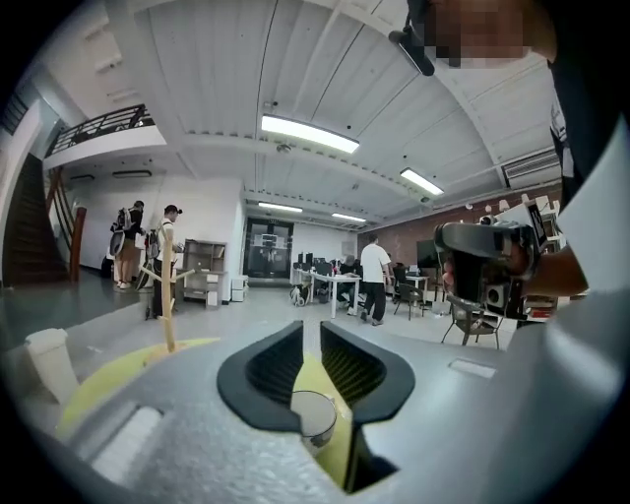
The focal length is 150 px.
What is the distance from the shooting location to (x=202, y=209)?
2.995 m

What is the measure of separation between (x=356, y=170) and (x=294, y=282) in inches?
176.43

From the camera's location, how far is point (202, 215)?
299.3cm

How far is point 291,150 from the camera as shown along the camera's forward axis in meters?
2.395

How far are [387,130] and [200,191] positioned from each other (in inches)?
163.52

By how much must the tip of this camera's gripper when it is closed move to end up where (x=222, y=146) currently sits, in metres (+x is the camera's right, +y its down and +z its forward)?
(-1.579, -1.843, 1.872)

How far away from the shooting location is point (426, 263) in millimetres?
3701

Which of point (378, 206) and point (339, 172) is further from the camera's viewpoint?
point (378, 206)

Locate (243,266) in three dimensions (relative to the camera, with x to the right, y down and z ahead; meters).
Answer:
(-2.720, 0.591, 5.314)

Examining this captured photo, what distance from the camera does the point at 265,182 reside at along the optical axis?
3680 mm

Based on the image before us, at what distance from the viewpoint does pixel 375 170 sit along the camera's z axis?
2.946 m

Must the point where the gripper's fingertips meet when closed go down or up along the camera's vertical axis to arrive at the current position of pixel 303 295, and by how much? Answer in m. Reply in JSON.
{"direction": "down", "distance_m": 1.109}

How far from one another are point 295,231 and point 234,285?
316.5cm

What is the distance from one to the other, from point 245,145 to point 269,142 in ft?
1.358

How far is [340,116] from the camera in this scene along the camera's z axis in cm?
168.6

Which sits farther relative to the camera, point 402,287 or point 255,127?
point 402,287

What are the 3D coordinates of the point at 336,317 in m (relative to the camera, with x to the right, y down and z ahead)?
(0.429, 1.364, 2.862)

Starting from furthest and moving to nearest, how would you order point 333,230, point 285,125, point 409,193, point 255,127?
1. point 333,230
2. point 409,193
3. point 255,127
4. point 285,125

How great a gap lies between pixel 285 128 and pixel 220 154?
1.824 m

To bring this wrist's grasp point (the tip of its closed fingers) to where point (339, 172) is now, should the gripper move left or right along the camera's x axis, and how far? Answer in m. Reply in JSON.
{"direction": "right", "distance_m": 0.550}

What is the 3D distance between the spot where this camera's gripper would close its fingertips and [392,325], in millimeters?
3005

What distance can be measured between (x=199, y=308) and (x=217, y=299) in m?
0.425

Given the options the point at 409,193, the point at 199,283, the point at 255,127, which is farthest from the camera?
the point at 409,193

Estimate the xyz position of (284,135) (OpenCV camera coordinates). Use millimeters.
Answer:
(-506, -1942, 2099)

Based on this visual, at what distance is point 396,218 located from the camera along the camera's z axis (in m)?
5.500

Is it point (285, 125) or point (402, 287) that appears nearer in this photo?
point (285, 125)

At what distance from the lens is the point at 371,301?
268.4 centimetres
